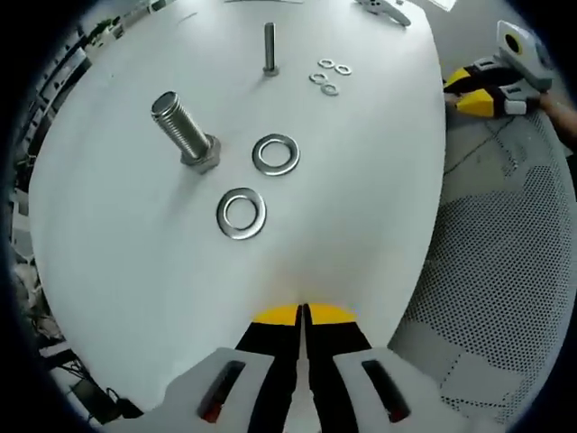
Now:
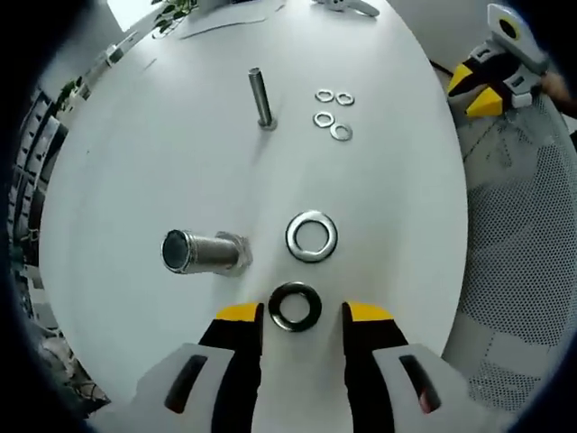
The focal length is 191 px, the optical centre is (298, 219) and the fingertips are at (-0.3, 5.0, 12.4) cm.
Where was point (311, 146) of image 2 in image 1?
[300, 93]
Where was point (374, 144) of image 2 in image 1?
[358, 105]
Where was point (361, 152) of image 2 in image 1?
[345, 109]
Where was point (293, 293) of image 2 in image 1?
[243, 198]
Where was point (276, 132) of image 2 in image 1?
[275, 78]
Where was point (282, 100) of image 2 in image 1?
[289, 59]
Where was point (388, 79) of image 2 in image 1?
[392, 69]
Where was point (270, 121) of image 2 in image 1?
[272, 68]
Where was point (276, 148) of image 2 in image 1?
[270, 88]
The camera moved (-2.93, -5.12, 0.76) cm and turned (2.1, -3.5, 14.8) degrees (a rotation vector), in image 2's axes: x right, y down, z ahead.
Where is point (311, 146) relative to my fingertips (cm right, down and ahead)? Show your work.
In image 1: (300, 93)
Lens distortion: too large to triangulate
Estimated depth ≈ 14.7 cm
Right of the camera ≈ 1.0 cm
Down from the camera ≈ -5.9 cm
Offset = (right, down, depth) - fingertips = (1.0, -5.9, 14.7) - (-0.3, 5.0, 12.4) = (1.3, -10.9, 2.3) cm
Between the fingers? no
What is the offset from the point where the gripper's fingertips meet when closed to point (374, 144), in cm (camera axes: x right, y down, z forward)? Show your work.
In image 1: (358, 105)
Lens distortion: too large to triangulate
Estimated depth ≈ 14.7 cm
Right of the camera ≈ 6.6 cm
Down from the camera ≈ -6.5 cm
Offset = (right, down, depth) - fingertips = (6.6, -6.5, 14.7) - (-0.3, 5.0, 12.4) = (6.9, -11.5, 2.3) cm
Between the fingers? no
